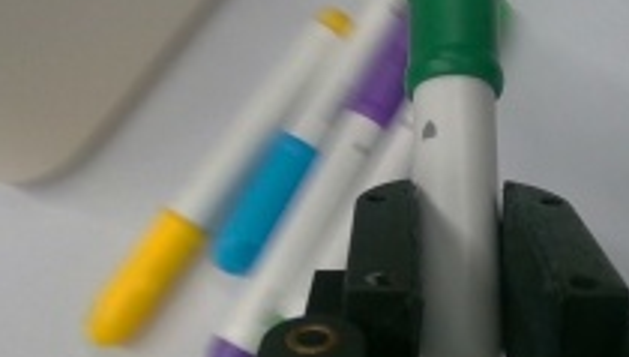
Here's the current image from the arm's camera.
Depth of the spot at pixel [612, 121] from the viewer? Approx. 19.8 centimeters
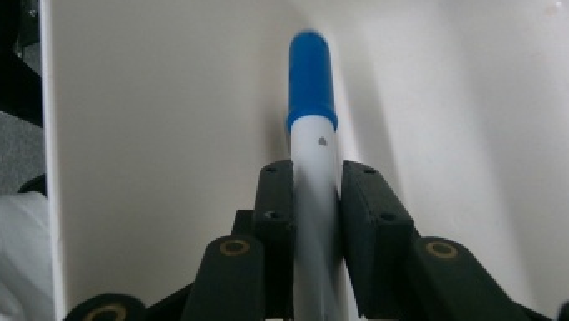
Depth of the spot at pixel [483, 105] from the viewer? Approx. 17.7 centimeters
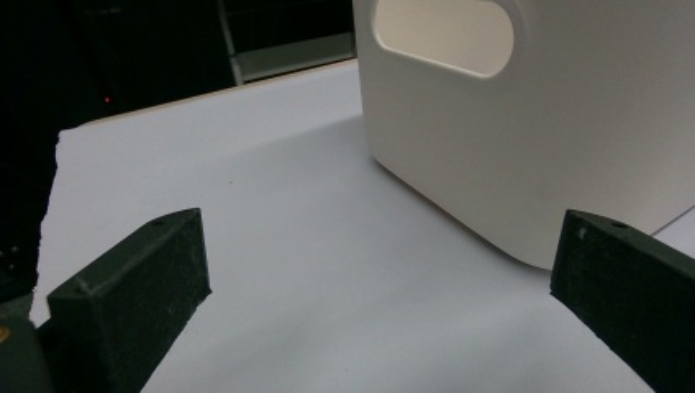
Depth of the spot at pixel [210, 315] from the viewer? Approx. 17.2 centimeters
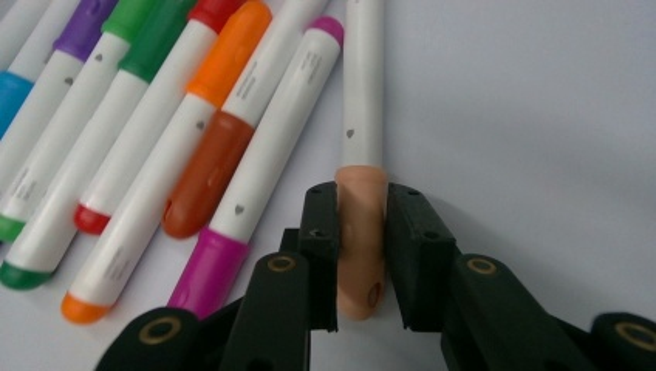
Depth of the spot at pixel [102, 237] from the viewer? Approx. 12.0 centimeters
